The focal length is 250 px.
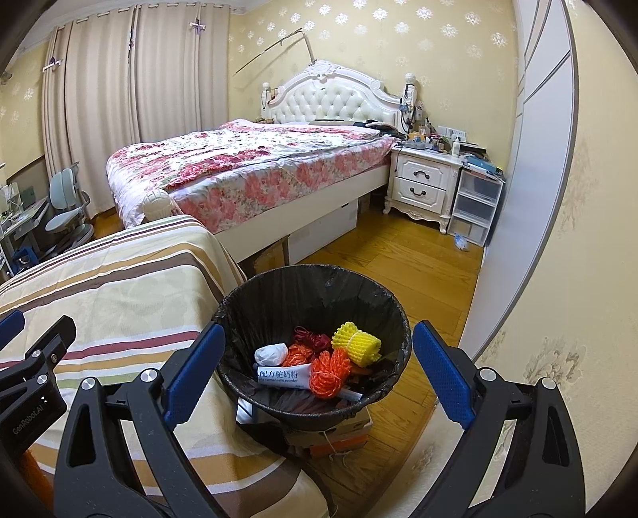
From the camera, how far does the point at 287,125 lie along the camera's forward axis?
2.009 m

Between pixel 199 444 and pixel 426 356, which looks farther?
pixel 199 444

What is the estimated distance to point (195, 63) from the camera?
2.056m

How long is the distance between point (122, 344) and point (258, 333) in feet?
0.795

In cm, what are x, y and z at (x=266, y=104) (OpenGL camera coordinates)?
(-65.7, 190.2, -258.7)

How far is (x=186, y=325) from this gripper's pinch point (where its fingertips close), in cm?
17.6

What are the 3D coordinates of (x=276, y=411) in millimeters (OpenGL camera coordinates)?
(-44, -158, -214)

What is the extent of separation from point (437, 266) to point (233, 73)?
3.427m

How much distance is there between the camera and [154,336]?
0.205 m

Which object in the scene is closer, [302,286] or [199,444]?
[199,444]

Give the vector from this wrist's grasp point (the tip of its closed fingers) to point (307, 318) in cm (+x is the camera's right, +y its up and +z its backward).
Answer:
(-2.2, -6.9, -28.7)

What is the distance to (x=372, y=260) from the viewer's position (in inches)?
55.52

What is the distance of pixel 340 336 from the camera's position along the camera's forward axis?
0.366 meters

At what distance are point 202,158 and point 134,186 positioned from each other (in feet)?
1.047

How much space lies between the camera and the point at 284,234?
44.87 inches

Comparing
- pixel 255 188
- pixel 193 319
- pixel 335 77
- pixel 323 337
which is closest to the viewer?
pixel 193 319

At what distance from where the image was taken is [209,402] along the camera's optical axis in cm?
16.5

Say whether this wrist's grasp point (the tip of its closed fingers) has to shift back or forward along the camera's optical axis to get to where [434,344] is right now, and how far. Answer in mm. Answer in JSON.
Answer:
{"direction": "back", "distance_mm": 42}

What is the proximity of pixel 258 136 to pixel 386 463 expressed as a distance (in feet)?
6.331

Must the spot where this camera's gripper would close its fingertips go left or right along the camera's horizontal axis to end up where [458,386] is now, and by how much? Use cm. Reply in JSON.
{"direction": "right", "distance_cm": 4.6}

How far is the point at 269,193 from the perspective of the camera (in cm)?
96.1

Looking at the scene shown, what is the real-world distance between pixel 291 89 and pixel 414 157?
170.1cm

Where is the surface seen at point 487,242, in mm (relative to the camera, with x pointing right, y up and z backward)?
(1252, 113, -1525)

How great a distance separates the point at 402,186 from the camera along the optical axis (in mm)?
1725

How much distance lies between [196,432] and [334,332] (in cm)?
29.8

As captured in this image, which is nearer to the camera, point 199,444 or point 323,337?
point 199,444

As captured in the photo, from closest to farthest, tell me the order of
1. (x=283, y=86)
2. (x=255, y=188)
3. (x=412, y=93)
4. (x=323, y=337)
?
(x=323, y=337) < (x=255, y=188) < (x=412, y=93) < (x=283, y=86)
